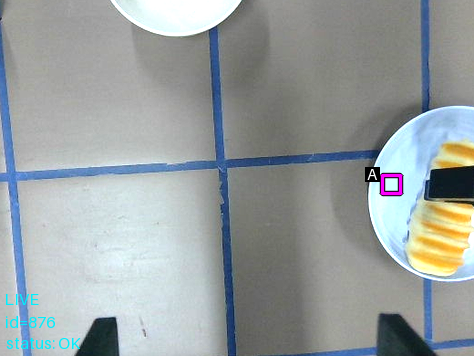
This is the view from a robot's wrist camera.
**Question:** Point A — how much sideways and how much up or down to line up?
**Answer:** 197mm right, then 7mm up

